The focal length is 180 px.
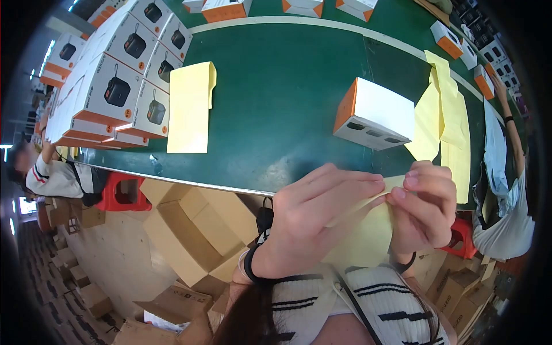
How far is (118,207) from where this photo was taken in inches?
35.67

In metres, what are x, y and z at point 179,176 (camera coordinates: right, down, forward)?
(-0.190, 0.001, 0.340)

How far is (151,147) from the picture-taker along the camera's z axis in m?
0.349

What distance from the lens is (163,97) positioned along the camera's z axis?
0.985 feet

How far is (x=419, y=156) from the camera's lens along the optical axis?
271 millimetres

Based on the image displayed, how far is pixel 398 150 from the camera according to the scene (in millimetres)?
283

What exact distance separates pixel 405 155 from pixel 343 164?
0.478 feet

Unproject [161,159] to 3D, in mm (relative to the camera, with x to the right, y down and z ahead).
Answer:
(-245, -37, 346)

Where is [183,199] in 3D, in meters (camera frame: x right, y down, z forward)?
(-0.606, 0.166, 1.136)

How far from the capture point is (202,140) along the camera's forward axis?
326mm

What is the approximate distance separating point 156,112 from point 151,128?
36 millimetres

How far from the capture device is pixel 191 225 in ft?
3.692

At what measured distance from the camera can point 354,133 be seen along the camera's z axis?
0.934 feet

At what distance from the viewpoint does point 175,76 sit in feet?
1.003

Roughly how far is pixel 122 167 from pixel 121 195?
1.269 meters
